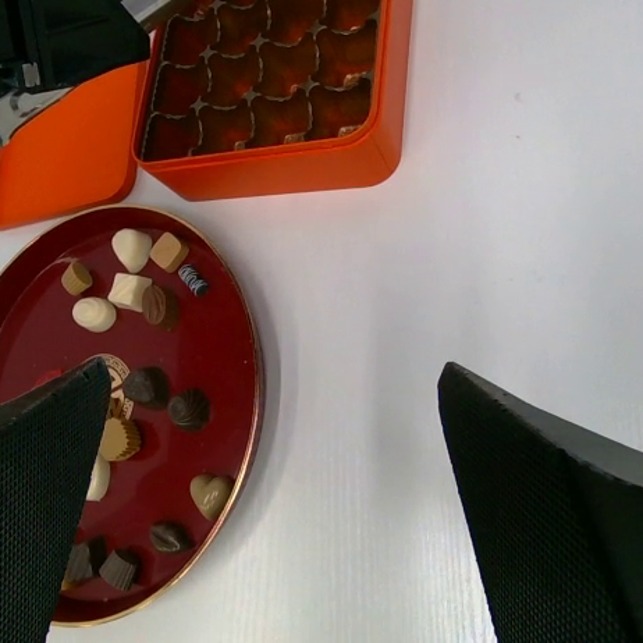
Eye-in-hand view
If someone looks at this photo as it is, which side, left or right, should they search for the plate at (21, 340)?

left

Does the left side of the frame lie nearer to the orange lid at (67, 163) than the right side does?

yes

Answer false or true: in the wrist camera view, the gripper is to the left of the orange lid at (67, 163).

false

